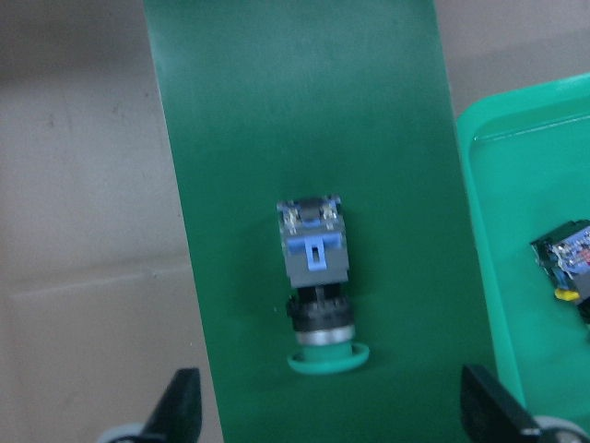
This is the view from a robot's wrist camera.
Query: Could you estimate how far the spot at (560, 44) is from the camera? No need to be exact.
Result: ~29 centimeters
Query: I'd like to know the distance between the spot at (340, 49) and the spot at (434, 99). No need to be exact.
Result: ~5 centimeters
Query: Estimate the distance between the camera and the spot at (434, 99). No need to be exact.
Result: ~22 centimeters
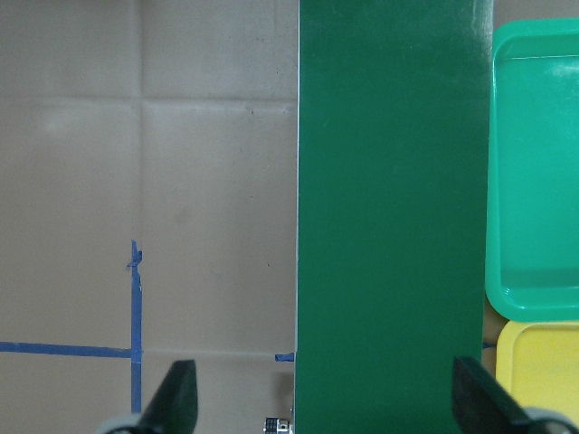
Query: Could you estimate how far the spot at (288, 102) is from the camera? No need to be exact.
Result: ~40 centimeters
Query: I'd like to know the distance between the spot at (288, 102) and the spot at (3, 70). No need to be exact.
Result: ~28 centimeters
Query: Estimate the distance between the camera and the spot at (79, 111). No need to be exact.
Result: ~40 centimeters
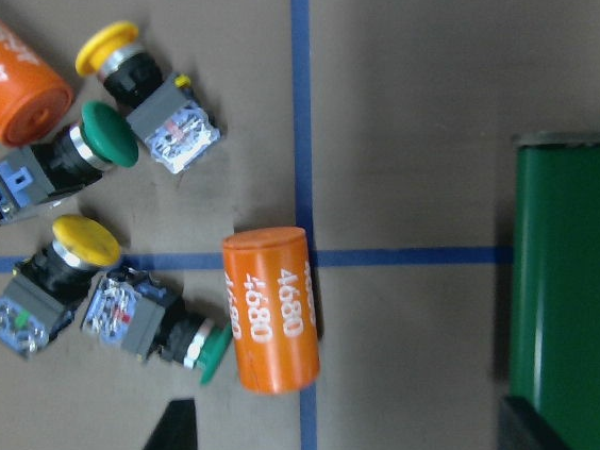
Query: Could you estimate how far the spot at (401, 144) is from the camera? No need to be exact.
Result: ~28 centimeters
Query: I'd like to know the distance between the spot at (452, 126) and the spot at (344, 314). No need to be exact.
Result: ~13 centimeters
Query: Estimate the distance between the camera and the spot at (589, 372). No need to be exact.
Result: ~22 centimeters
